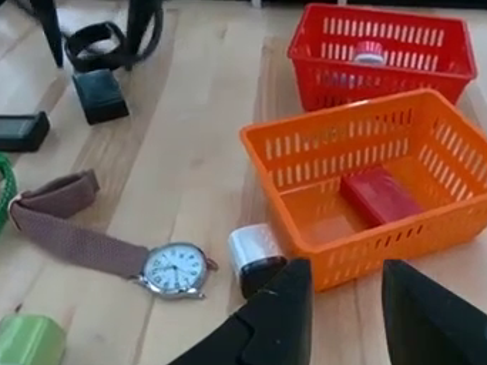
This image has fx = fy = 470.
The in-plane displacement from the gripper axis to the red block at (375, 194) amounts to 3.8cm right and 5.4cm down.
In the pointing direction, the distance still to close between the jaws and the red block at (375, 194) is 20.7cm.
